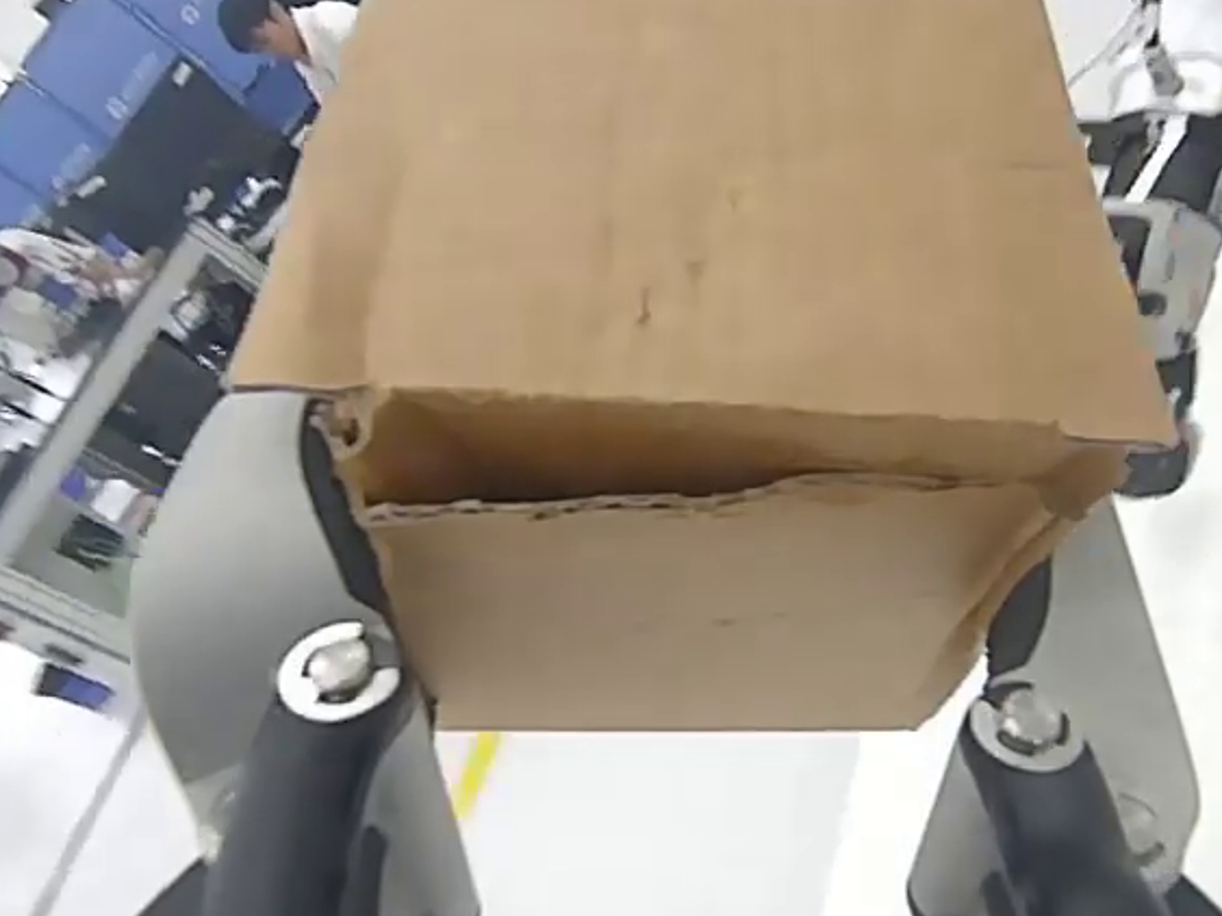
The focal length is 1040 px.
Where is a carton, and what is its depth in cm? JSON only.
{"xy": [695, 283], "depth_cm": 9.8}
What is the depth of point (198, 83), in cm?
290.1
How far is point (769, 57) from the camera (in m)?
0.116
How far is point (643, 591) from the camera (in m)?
0.114
